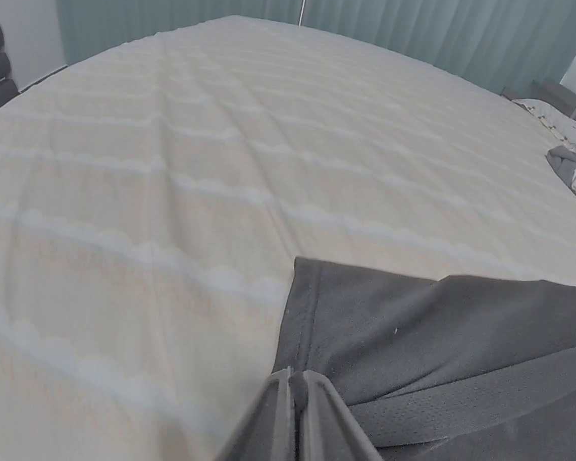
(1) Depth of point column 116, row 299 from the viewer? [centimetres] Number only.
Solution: 13.1
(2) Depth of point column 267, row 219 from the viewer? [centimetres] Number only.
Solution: 19.0
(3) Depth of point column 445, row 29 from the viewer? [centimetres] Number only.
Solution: 108.4
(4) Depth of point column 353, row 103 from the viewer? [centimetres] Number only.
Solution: 38.0
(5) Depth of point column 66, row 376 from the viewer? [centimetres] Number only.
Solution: 9.7
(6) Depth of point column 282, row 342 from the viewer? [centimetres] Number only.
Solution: 12.9
